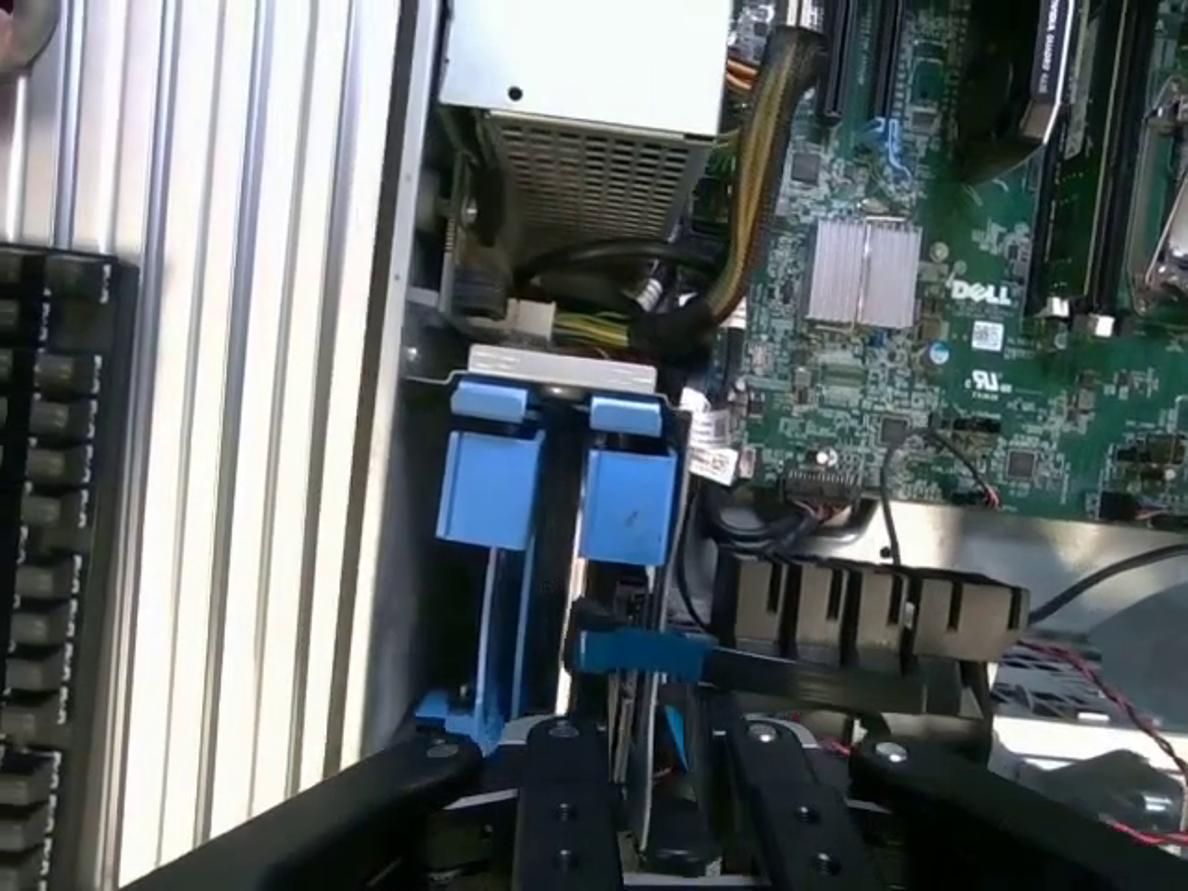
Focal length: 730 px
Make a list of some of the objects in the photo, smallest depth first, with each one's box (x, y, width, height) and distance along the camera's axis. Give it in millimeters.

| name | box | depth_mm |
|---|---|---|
| black cable bundle | [514, 238, 203, 52] | 226 |
| black cable bundle | [629, 28, 195, 330] | 230 |
| black cable bundle | [1028, 542, 160, 84] | 285 |
| black cable bundle | [674, 481, 145, 154] | 303 |
| silver heat sink | [806, 219, 115, 110] | 303 |
| green motherboard | [730, 0, 458, 522] | 314 |

